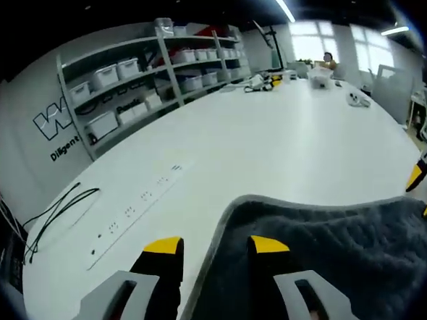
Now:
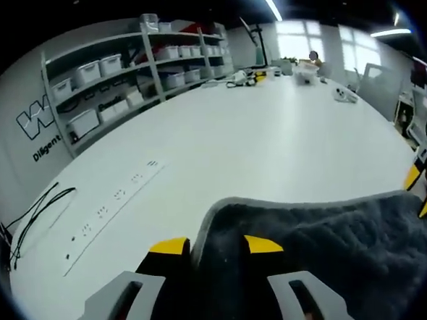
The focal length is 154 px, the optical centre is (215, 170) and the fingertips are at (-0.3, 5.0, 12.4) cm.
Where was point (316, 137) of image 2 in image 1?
[328, 144]
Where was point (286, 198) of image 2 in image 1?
[299, 199]
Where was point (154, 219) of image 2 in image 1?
[180, 219]
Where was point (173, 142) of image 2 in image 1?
[194, 147]
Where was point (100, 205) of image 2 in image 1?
[126, 205]
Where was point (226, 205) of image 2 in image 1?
[243, 205]
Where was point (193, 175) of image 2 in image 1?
[214, 179]
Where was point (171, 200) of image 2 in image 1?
[195, 201]
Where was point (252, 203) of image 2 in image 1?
[267, 201]
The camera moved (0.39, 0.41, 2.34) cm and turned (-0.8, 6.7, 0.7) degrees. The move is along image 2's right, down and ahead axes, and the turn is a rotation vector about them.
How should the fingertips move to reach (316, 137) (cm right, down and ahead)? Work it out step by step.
Match in image 1: (328, 144)
Lens distortion: too large to triangulate
Depth: about 23.2 cm
Right of the camera: about 18.5 cm
Down from the camera: about -6.0 cm
Offset = (right, down, depth) - fingertips = (18.5, -6.0, 23.2) - (-0.3, 5.0, 12.4) = (18.8, -11.0, 10.8) cm
Is that point where the fingertips would close? no
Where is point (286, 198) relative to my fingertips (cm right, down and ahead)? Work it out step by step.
Match in image 1: (299, 199)
Lens distortion: too large to triangulate
Depth: about 15.2 cm
Right of the camera: about 7.7 cm
Down from the camera: about 3.0 cm
Offset = (right, down, depth) - fingertips = (7.7, 3.0, 15.2) - (-0.3, 5.0, 12.4) = (8.0, -2.0, 2.8) cm
Is that point where the fingertips would close? no
